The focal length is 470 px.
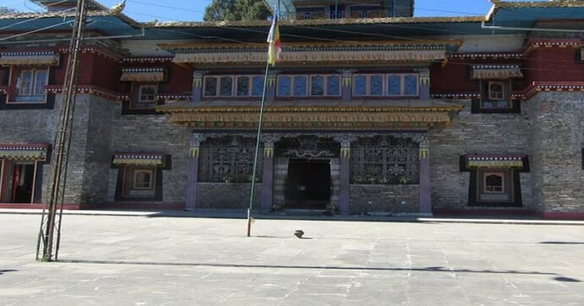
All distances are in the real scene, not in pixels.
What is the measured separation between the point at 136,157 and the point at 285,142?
7129mm

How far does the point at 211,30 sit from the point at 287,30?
137 inches

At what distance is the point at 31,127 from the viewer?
2236 cm

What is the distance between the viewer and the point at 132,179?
23.4 m

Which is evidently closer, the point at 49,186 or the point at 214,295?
the point at 214,295

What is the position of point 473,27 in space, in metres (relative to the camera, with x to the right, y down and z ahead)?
(7.97, -5.51, 19.84)

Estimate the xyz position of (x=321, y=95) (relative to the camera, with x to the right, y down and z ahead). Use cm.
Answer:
(134, -257, 2078)

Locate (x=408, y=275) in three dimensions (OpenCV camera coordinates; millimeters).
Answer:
(1819, 1901, 7308)

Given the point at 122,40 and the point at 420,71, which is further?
the point at 122,40

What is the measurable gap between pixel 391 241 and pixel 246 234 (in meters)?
3.98

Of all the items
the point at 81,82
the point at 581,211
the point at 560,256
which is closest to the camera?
the point at 560,256

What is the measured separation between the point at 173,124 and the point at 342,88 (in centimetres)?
828

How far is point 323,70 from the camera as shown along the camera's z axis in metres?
20.8

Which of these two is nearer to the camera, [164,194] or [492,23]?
[492,23]

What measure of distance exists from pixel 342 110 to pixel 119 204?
37.7 ft

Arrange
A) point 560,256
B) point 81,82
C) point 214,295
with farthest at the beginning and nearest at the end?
point 81,82
point 560,256
point 214,295

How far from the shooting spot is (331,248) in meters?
10.3

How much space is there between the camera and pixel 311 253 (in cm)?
973

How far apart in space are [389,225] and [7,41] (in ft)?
63.8

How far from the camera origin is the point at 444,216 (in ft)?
61.5

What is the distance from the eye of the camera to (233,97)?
21484 mm

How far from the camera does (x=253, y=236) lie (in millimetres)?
12726

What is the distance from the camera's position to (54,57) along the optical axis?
72.7 feet
